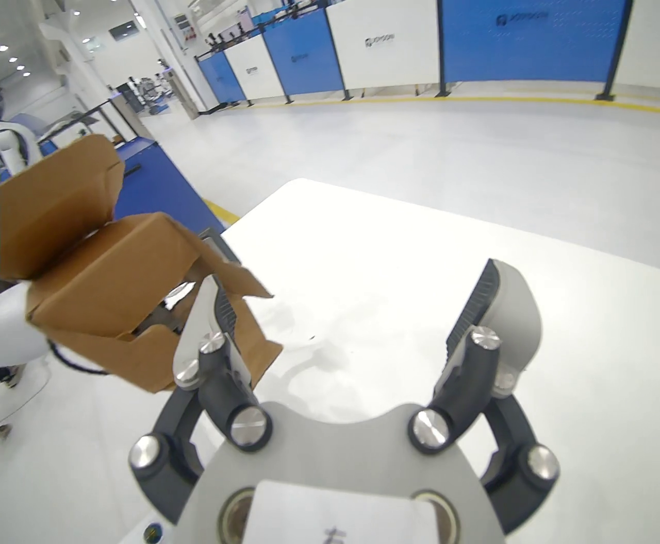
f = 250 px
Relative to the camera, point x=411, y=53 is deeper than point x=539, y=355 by 2.5 metres.
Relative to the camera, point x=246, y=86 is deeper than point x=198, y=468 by 4.7 metres.
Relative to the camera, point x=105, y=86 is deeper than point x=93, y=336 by 4.1 metres.
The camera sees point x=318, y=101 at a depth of 4.1 metres.
